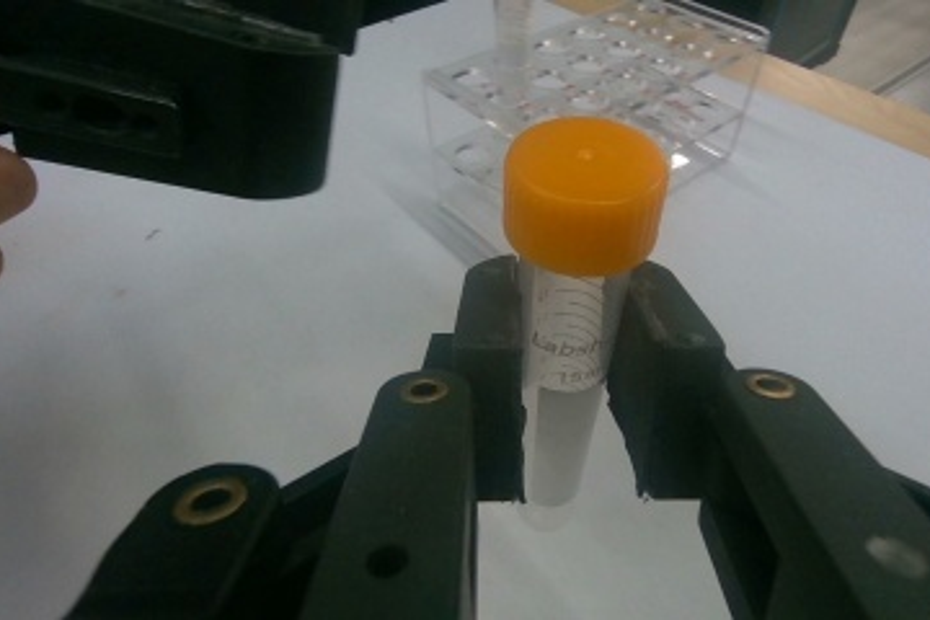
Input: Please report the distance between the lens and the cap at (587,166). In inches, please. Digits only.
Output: 2.7
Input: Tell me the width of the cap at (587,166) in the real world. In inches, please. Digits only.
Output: 0.8
